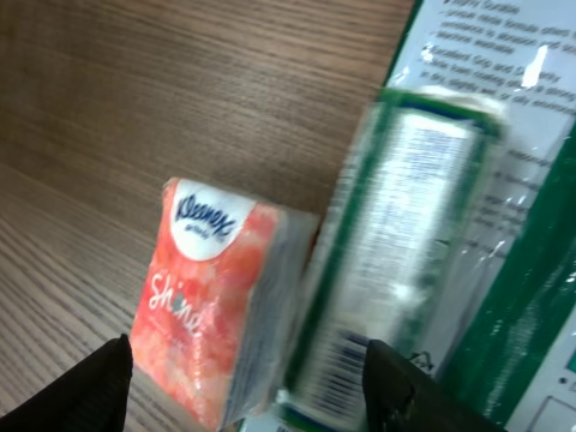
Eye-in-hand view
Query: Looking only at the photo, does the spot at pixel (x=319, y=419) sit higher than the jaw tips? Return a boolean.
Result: False
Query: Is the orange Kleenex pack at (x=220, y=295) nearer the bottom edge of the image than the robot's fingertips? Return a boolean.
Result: False
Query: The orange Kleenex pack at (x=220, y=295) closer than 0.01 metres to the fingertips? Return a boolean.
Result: False
